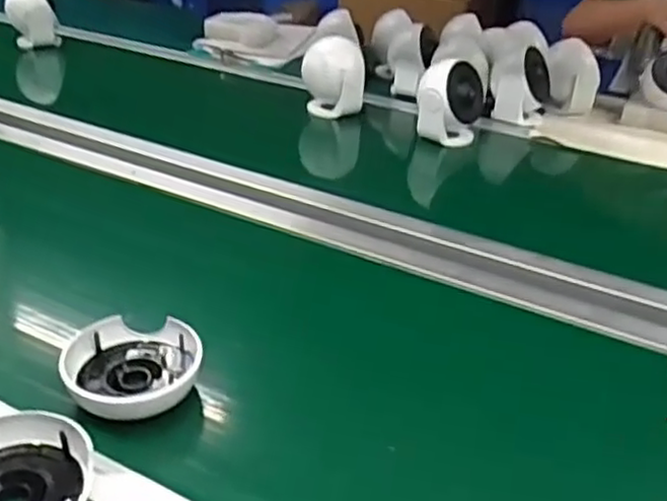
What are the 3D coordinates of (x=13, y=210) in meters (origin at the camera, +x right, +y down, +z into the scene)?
(-0.587, -0.073, 1.293)

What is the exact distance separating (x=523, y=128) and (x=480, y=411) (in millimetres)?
556

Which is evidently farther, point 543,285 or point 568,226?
point 568,226

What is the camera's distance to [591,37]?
1.371 metres

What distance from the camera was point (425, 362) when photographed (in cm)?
94.6

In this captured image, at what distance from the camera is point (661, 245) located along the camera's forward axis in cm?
140.8

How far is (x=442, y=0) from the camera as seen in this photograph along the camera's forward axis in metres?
2.422

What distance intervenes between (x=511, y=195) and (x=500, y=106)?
181 millimetres

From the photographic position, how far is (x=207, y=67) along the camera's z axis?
153.4 cm

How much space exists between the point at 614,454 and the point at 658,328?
16.7 centimetres

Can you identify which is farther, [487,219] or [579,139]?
[487,219]

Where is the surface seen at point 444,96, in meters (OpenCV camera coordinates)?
(0.176, -0.243, 1.115)

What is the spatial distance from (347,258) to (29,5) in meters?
1.014

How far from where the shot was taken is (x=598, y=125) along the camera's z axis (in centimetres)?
125.8

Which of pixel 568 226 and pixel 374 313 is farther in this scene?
pixel 568 226

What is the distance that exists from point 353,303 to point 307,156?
0.429m

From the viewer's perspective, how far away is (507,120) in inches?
49.56

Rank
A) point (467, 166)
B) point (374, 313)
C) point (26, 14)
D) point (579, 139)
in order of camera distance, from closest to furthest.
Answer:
point (374, 313) < point (579, 139) < point (467, 166) < point (26, 14)

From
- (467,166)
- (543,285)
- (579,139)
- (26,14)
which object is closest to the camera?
(543,285)

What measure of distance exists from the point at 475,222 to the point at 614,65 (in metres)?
0.541

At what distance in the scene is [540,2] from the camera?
245.3 centimetres

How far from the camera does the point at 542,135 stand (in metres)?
1.240

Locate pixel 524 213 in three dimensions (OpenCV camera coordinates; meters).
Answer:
(0.373, -0.072, 1.375)
